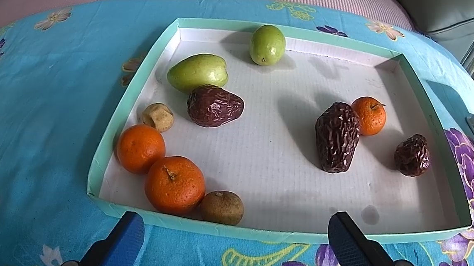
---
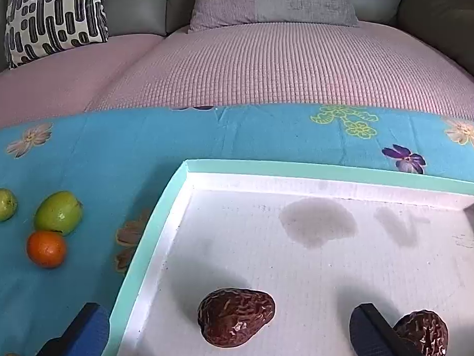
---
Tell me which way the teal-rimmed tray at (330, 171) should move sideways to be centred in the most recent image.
Left

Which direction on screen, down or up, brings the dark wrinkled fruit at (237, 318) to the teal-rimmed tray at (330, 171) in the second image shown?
Up

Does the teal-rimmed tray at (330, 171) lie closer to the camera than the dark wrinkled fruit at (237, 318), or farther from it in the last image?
Farther

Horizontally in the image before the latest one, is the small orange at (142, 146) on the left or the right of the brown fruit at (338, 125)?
Left

